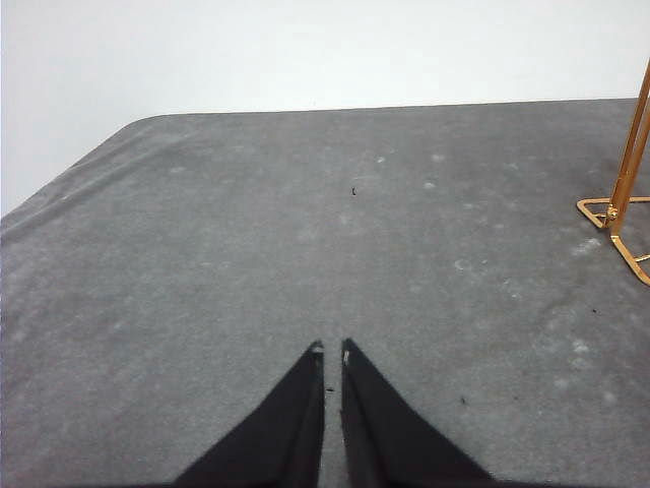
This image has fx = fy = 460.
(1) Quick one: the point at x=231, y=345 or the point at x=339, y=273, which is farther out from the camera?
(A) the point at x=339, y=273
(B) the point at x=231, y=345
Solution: A
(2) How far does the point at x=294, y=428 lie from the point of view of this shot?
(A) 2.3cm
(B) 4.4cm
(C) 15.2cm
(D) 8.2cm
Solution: D
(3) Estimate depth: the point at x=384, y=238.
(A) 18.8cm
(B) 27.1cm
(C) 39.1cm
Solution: C
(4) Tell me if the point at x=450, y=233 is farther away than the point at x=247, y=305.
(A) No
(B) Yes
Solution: B
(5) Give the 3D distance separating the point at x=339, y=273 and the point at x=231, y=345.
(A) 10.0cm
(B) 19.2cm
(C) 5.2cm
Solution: A
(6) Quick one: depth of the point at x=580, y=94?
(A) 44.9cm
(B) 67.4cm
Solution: B
